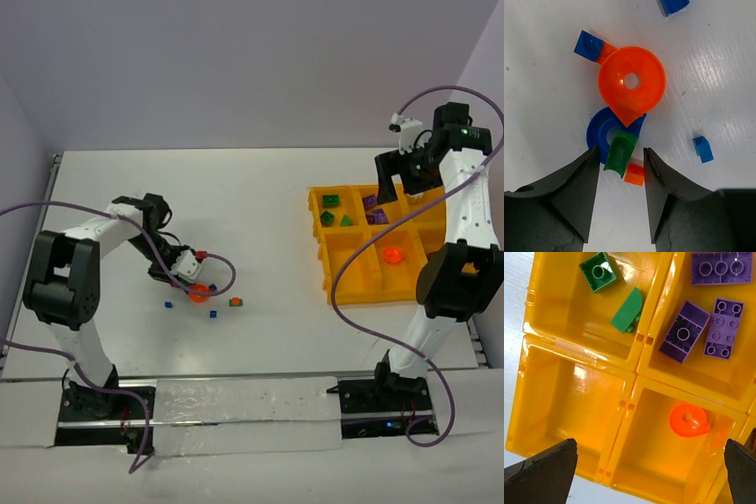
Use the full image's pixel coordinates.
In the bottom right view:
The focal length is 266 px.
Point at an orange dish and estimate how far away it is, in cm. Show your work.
Location: (689, 421)
Endpoints: (669, 420), (706, 420)
Size in the image = 706 - 669 = 37 px
Real size: about 4.7 cm
Distance = focal length * real size / size in the image = 266 * 4.7 / 37 = 33.8 cm
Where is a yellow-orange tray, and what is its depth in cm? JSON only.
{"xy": [634, 387], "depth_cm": 26.9}
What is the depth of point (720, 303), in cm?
28.4
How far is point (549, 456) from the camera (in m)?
0.11
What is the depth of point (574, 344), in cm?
26.0
